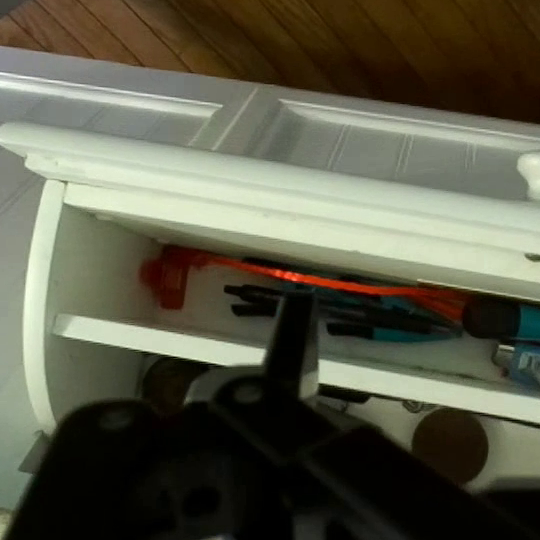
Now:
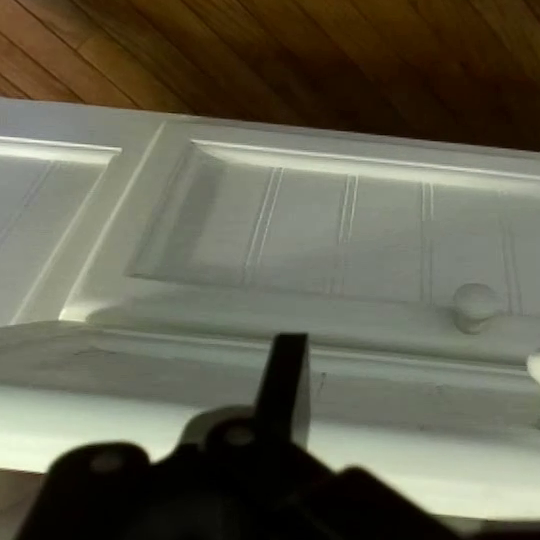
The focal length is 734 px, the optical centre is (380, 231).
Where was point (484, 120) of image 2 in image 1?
hidden
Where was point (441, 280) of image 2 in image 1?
hidden
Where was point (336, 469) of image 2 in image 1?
on the gripper
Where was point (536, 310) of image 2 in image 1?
out of view
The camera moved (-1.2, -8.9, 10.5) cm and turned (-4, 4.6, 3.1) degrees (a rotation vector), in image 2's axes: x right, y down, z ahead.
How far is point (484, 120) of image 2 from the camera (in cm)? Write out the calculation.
Same point in image 1: hidden, so can't triangulate
Estimated depth: about 104.7 cm
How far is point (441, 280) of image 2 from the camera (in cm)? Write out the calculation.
Same point in image 1: hidden, so can't triangulate
Estimated depth: about 43.1 cm
